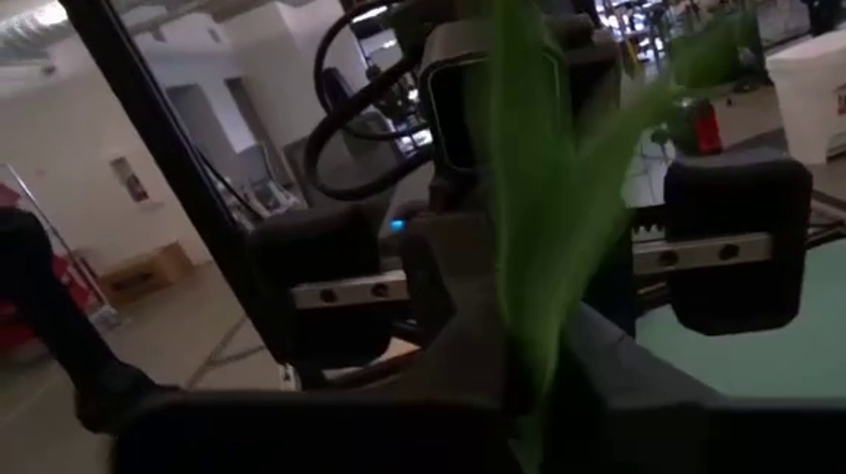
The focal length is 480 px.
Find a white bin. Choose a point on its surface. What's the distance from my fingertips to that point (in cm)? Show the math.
Where the fingertips would meet: pixel (522, 293), depth: about 10.9 cm
White bin: pixel (817, 69), depth: about 240.7 cm
Ahead = object depth - fingertip depth = 240.7 - 10.9 = 229.8 cm
Right of the fingertips: about 171.8 cm
Down from the fingertips: about -74.1 cm
Total distance = sqrt(ahead^2 + right^2 + down^2) = sqrt(229.8^2 + 171.8^2 + (-74.1)^2) = 296.3 cm
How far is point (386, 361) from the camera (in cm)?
70.9
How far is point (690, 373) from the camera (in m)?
0.51
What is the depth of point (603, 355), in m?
0.07
